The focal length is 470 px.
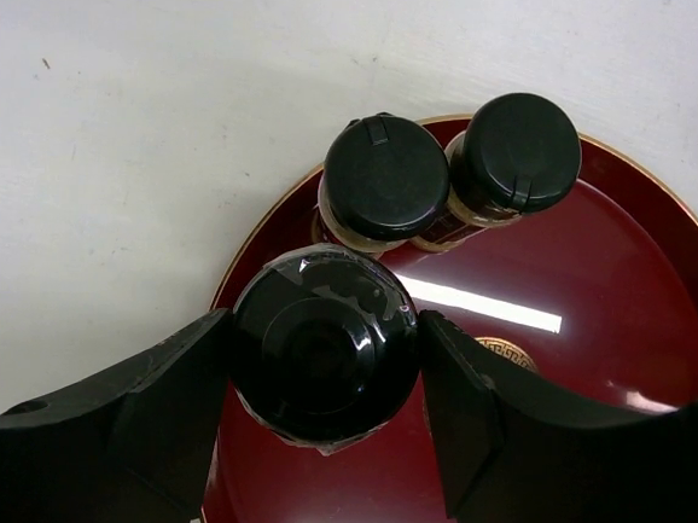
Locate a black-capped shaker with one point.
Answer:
(325, 354)

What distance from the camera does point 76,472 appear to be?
62 mm

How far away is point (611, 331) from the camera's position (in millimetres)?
268

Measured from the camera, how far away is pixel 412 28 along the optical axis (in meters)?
0.276

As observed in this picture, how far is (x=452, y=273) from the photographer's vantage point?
25.9cm

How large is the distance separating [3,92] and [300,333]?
0.228m

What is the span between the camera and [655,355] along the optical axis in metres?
0.269

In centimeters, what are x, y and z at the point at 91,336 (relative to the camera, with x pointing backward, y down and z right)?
(-23.2, 3.8, -13.0)

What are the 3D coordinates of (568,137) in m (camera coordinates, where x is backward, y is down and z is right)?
(-0.160, -0.042, 0.074)

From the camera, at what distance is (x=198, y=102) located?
0.831 ft

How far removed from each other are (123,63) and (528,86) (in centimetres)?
23.0

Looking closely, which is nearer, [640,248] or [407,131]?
[407,131]

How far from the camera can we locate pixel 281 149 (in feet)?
0.842

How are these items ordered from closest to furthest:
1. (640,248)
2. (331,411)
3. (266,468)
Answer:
(331,411)
(266,468)
(640,248)

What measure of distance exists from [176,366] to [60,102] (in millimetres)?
212

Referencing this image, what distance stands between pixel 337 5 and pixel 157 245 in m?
0.170

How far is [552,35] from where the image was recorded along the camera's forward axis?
289mm

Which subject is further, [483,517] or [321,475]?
[321,475]
